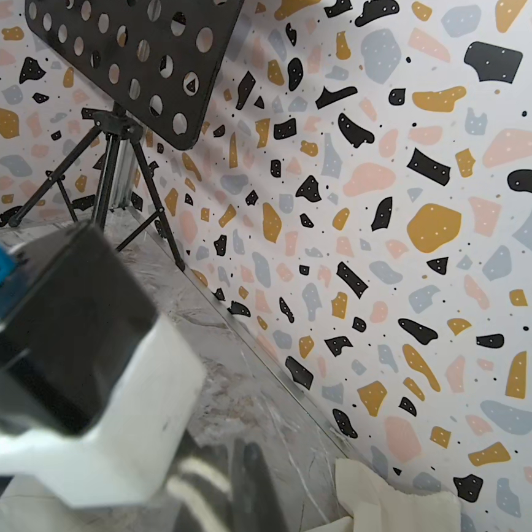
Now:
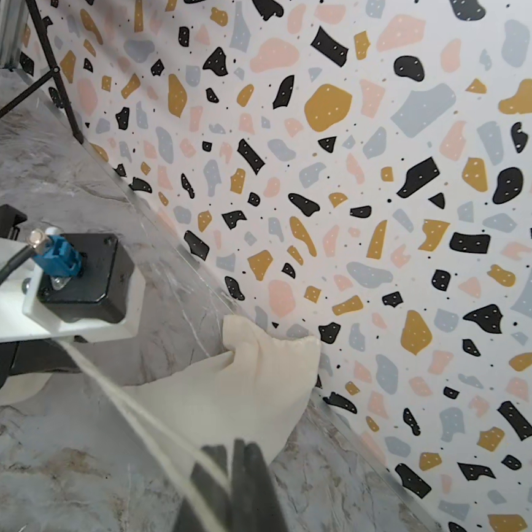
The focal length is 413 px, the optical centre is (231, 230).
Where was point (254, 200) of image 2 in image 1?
[359, 326]
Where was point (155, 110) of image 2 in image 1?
[251, 236]
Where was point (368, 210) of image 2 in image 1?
[499, 338]
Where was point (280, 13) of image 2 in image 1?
[370, 139]
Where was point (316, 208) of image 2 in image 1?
[434, 335]
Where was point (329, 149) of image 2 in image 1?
[441, 271]
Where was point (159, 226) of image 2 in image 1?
[259, 352]
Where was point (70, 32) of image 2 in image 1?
[173, 173]
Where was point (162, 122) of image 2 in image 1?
[258, 247]
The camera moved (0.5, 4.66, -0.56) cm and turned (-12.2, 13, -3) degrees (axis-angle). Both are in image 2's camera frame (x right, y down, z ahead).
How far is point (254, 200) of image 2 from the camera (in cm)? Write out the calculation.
Match in image 1: (359, 326)
Lens distortion: small, but non-square pixels can throw off triangulation
Depth by eye ≈ 65.5 cm
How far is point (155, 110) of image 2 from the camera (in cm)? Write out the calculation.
Match in image 1: (251, 236)
Lens distortion: small, but non-square pixels can throw off triangulation
Depth by eye ≈ 69.9 cm
